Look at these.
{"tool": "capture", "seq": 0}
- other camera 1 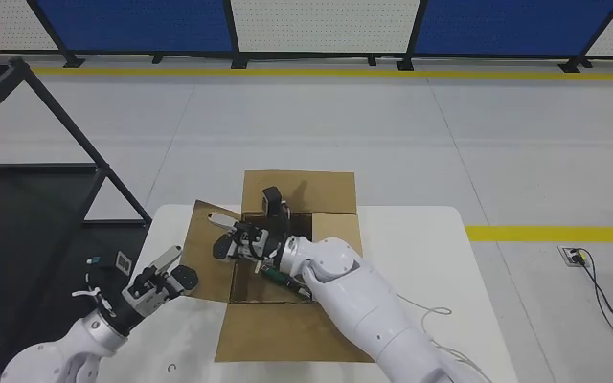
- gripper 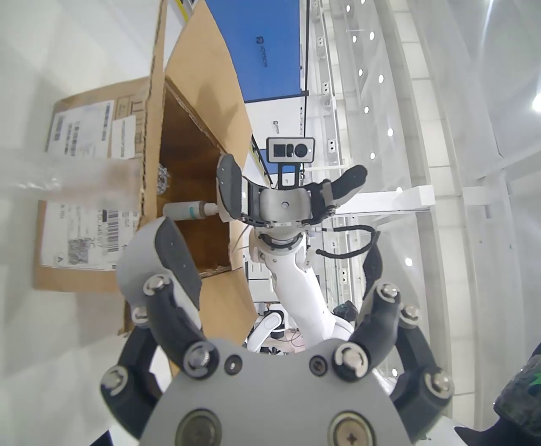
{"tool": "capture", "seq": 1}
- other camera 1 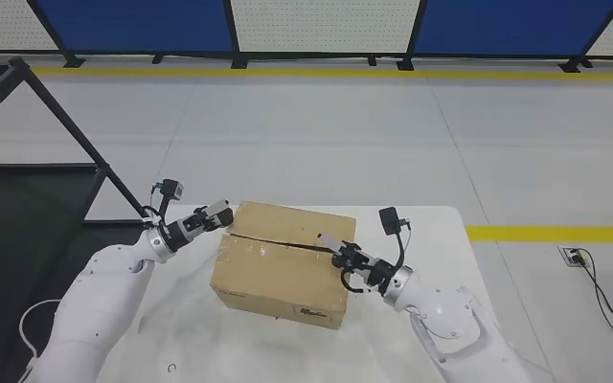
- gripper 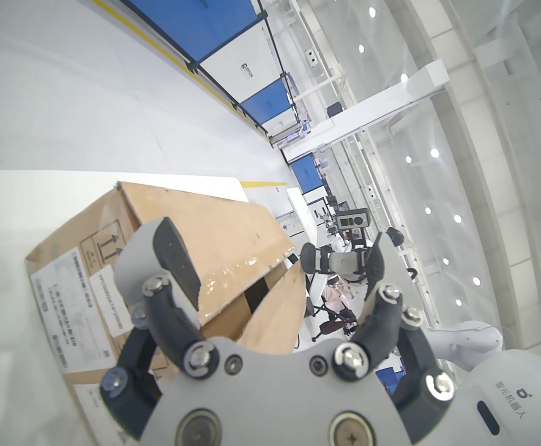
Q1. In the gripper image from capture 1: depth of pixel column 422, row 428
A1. About 0.049 m.

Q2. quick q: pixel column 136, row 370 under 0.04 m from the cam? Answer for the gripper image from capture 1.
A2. No.

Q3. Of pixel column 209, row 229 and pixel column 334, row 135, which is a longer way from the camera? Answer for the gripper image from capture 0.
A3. Pixel column 334, row 135.

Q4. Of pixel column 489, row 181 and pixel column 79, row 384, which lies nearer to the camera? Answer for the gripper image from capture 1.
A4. Pixel column 79, row 384.

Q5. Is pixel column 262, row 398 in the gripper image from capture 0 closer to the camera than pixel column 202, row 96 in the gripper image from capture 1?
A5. Yes.

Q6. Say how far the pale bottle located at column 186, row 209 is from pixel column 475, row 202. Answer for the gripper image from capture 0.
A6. About 5.811 m.

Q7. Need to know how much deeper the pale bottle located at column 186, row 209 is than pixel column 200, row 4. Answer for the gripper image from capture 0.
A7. About 0.190 m.

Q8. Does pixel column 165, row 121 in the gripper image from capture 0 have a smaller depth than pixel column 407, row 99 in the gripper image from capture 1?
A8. Yes.

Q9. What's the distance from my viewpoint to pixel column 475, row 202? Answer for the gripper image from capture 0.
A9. About 4.107 m.

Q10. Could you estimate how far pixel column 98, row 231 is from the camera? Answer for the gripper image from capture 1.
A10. About 0.156 m.

